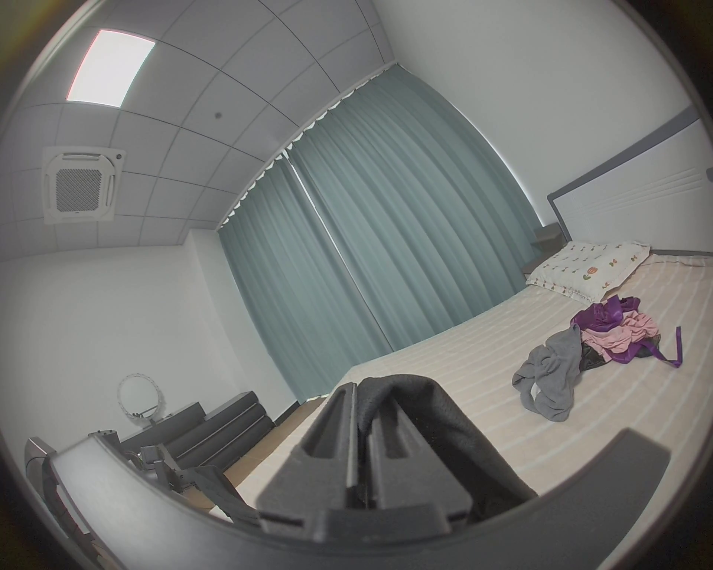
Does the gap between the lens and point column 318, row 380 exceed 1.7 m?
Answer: yep
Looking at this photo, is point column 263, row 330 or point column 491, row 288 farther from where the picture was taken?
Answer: point column 263, row 330
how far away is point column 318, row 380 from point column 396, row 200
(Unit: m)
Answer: 2.14 m
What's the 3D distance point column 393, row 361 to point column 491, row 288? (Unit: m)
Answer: 0.99 m
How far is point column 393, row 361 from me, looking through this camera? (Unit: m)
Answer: 1.25 m
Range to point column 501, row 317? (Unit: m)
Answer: 0.93 m
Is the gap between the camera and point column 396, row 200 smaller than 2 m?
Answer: yep
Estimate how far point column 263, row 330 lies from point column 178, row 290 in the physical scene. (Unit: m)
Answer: 1.32 m
